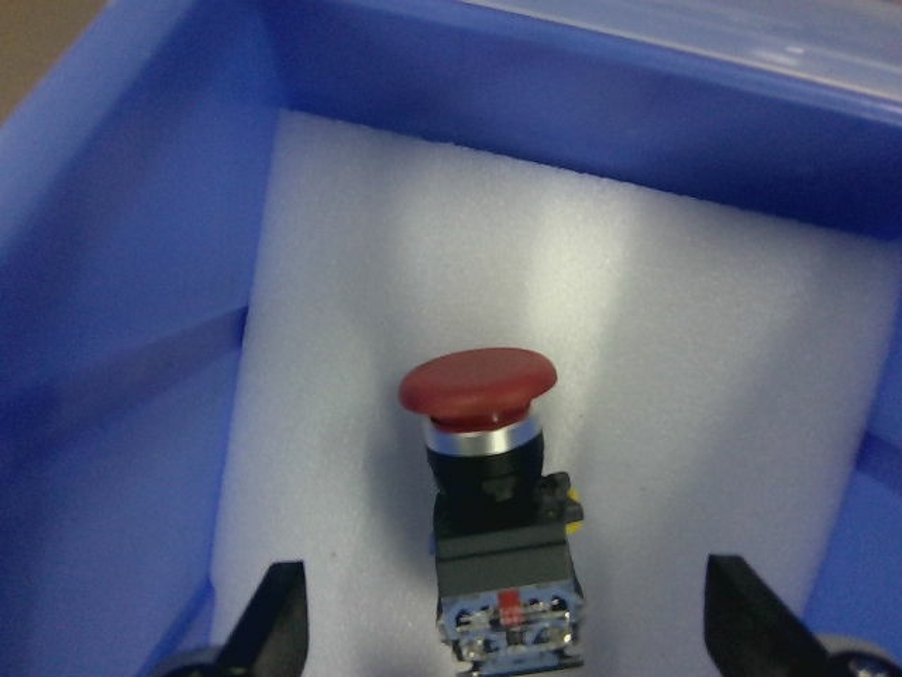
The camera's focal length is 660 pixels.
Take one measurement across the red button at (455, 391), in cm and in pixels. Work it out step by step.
Physical size: about 4.0 cm
Endpoints: (399, 396), (555, 384)
Size in pixels = sqrt((555 - 399)^2 + (396 - 384)^2) = 156 px
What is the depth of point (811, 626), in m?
0.19
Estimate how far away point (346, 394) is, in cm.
18.3
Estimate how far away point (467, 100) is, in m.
0.15
